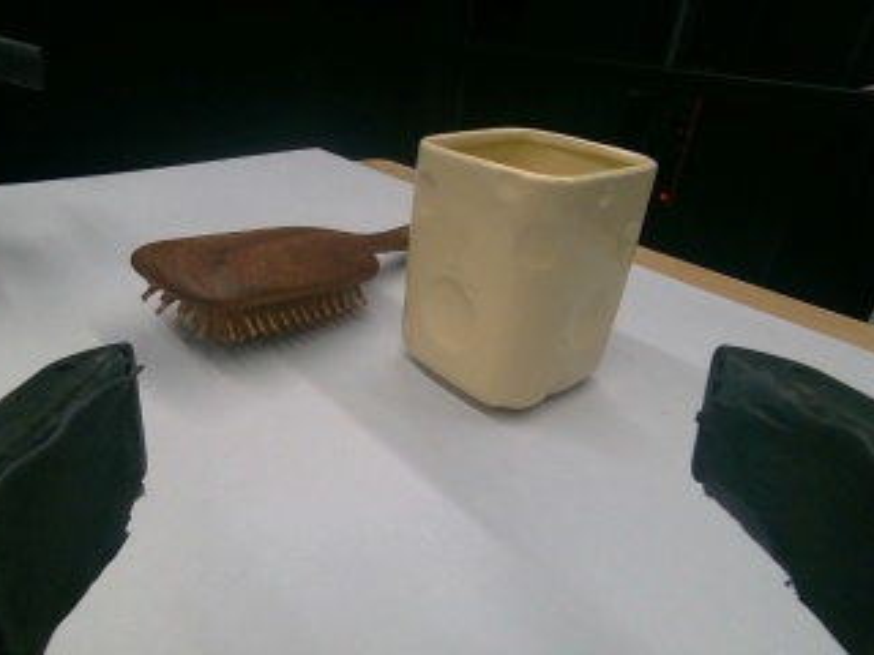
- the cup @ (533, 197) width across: 9.6 cm
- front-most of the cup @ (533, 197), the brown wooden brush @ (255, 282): the cup
